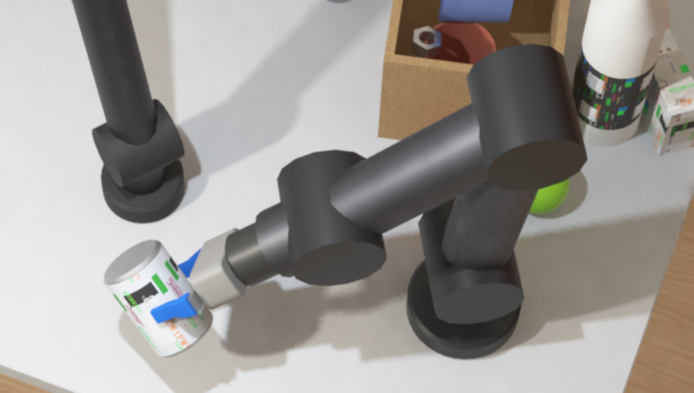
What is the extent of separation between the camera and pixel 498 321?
92.99 inches

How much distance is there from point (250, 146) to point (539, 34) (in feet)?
1.266

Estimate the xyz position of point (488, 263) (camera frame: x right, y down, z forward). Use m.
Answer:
(0.150, 0.071, 2.226)

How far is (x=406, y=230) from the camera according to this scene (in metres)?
2.454

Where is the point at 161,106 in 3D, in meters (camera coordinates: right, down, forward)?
(-0.208, -0.101, 2.360)

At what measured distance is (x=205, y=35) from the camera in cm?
257.5

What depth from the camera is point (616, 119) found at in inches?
96.71

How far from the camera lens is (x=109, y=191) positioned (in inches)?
95.63

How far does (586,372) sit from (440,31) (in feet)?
1.447

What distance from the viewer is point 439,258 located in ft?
7.435

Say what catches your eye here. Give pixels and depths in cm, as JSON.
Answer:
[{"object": "can", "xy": [153, 287], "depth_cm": 222.0}]

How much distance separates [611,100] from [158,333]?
594 millimetres

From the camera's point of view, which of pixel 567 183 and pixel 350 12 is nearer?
pixel 567 183

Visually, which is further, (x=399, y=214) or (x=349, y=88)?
(x=349, y=88)

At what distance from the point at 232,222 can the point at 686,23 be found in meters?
0.621

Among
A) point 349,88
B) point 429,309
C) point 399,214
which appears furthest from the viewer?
point 349,88

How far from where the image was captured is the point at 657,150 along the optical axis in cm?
250.9

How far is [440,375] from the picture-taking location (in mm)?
2367
